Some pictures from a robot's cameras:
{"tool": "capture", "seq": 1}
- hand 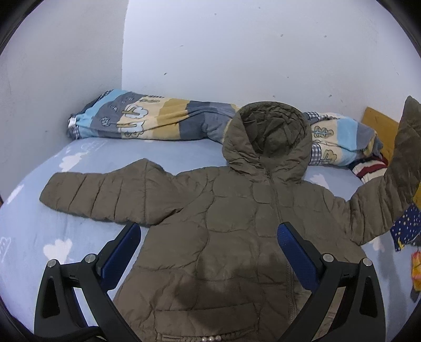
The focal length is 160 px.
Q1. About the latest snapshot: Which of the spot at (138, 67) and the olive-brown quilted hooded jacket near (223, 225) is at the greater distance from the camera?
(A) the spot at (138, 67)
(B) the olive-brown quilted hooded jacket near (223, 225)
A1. A

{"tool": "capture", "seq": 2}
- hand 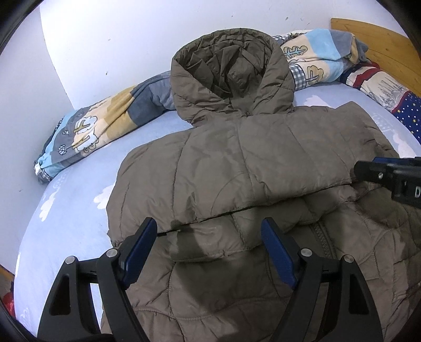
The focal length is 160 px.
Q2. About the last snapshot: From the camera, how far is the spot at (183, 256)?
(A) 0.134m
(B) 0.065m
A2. A

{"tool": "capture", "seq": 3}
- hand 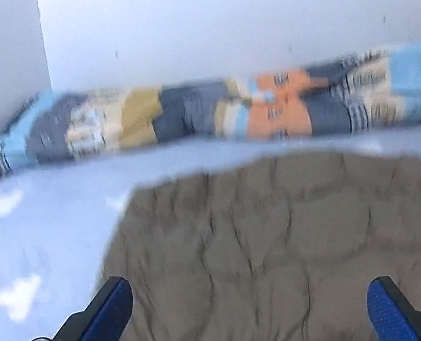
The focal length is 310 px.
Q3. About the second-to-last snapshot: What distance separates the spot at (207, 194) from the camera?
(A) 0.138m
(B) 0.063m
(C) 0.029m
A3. A

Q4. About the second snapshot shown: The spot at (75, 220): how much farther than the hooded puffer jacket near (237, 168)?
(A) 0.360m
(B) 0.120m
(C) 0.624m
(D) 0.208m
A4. B

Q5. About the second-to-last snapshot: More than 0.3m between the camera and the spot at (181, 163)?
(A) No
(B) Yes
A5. A

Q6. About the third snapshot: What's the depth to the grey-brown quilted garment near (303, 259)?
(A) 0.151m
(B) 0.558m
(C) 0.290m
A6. C

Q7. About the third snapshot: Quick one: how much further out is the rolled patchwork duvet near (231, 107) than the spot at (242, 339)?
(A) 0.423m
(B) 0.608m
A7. B

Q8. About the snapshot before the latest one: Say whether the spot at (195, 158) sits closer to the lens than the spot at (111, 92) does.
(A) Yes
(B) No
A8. A

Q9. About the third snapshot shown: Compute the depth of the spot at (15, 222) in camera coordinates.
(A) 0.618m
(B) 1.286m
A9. A

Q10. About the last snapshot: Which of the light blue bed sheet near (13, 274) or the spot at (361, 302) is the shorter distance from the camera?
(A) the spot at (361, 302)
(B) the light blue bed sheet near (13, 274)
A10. A

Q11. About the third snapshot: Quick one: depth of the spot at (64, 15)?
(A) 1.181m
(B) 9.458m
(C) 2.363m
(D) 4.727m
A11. A

